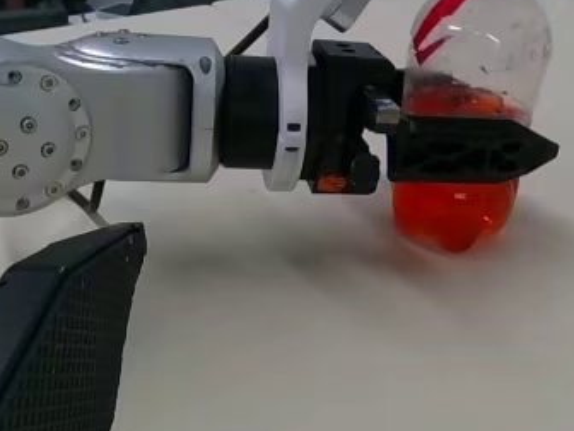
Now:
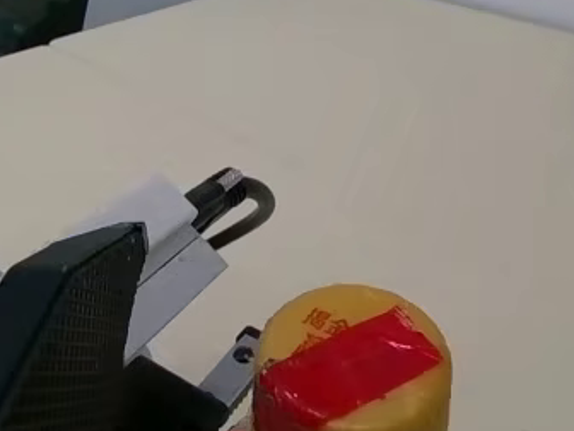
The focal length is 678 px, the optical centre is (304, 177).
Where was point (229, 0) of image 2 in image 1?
out of view
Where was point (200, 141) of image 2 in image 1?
hidden
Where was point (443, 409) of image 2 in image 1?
moved
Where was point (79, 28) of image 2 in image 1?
out of view
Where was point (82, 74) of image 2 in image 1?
[239, 30]
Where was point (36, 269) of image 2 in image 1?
on the gripper
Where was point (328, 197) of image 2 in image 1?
hidden
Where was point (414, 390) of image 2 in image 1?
moved
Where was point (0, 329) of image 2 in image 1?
on the gripper
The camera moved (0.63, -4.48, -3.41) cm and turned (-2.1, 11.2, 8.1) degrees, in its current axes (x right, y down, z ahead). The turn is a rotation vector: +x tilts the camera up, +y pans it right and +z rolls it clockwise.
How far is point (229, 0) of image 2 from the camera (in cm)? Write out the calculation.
In image 1: out of view, so can't triangulate
Estimated depth ≈ 81.3 cm
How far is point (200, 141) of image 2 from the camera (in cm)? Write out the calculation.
In image 1: hidden, so can't triangulate
Estimated depth ≈ 52.3 cm
